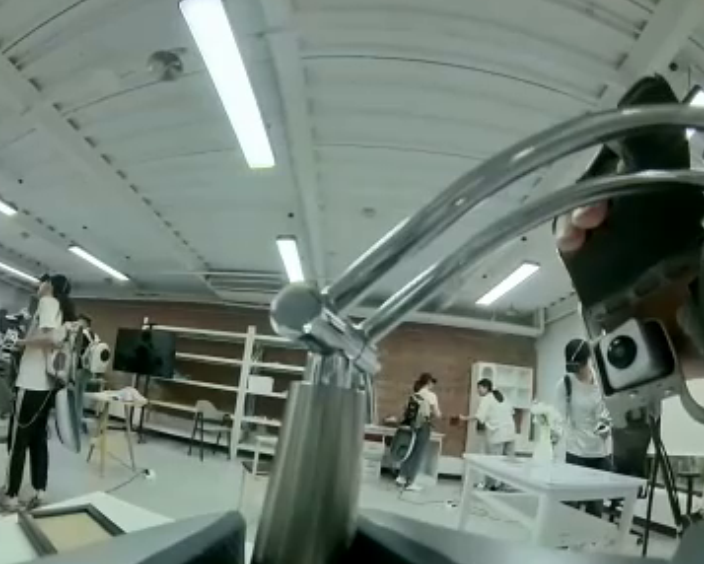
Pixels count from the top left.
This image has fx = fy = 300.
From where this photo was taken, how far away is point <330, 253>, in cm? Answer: Around 394.4 centimetres.
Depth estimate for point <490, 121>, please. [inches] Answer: It's 79.4 inches away.
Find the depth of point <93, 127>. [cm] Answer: It's about 184.2 centimetres away.
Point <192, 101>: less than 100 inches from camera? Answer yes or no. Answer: yes
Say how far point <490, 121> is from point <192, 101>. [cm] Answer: That's roughly 201.9 centimetres.
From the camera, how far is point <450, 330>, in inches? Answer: I'd estimate 196.0 inches.
